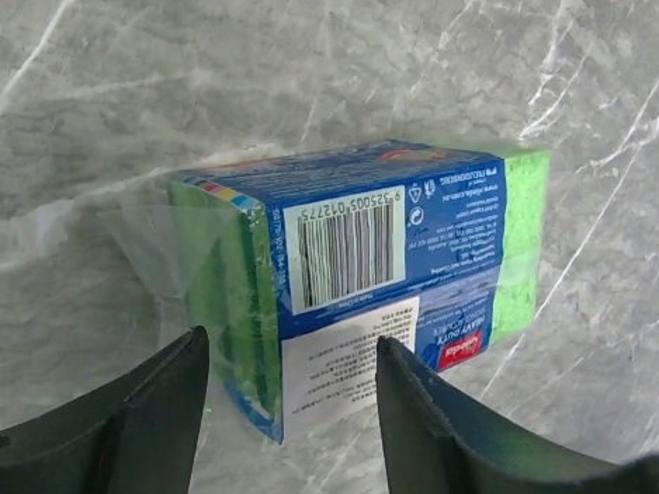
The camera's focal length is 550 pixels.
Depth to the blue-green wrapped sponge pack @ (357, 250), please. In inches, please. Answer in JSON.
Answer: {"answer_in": 6.0}
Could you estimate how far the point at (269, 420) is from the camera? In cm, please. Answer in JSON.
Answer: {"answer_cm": 15.4}
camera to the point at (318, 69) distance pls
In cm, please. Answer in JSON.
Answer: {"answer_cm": 20.9}
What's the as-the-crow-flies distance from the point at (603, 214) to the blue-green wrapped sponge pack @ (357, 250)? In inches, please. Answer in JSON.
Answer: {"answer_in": 10.8}
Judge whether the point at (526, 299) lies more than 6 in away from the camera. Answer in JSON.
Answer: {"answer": true}
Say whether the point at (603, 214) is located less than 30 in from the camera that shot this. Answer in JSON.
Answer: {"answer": true}
